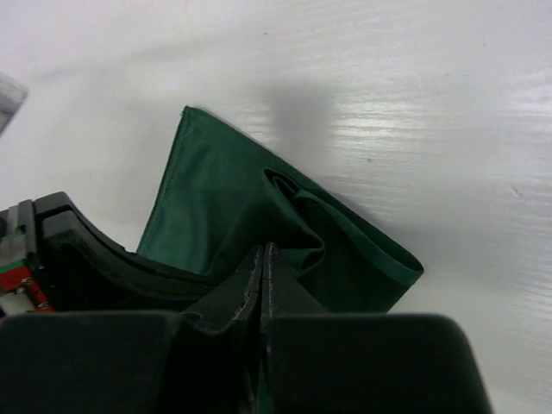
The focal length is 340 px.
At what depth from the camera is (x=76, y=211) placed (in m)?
0.129

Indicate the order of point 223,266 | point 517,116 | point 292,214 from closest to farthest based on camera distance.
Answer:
point 517,116 < point 292,214 < point 223,266

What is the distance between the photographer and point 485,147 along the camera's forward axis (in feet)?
0.463

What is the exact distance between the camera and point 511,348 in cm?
15.2

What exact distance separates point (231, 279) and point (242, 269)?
0.034 feet

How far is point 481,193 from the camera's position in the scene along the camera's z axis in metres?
0.145

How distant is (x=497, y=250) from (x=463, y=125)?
0.056 meters

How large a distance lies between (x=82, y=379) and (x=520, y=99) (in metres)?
0.163

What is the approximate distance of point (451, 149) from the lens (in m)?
0.147

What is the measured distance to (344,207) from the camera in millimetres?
172

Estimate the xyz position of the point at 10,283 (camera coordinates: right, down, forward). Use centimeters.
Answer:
(-7.5, 2.1, 9.4)

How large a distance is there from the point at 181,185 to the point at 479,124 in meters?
0.172

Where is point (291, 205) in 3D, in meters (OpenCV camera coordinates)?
(0.007, -0.002, 0.181)

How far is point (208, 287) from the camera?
0.166m

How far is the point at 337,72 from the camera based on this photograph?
0.164 meters

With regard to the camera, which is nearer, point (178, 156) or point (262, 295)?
point (262, 295)

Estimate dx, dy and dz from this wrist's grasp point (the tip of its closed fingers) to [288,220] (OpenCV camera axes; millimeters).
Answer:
(11, -13, 31)

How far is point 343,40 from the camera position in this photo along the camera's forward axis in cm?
16.0

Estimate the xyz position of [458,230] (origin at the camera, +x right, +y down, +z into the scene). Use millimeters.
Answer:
(81, 10, 153)

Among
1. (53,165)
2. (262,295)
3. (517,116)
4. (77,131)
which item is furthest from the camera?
(53,165)

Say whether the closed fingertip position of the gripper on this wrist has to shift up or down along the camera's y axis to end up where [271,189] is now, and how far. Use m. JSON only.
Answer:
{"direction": "up", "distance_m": 0.030}

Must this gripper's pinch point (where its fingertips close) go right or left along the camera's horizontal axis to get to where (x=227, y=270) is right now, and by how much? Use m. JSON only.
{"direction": "left", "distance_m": 0.027}

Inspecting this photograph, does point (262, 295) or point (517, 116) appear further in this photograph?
point (517, 116)

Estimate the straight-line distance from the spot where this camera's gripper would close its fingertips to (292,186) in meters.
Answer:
0.048

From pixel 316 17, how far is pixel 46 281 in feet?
0.517

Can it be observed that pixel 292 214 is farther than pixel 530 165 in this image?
Yes

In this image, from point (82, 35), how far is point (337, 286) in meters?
0.253
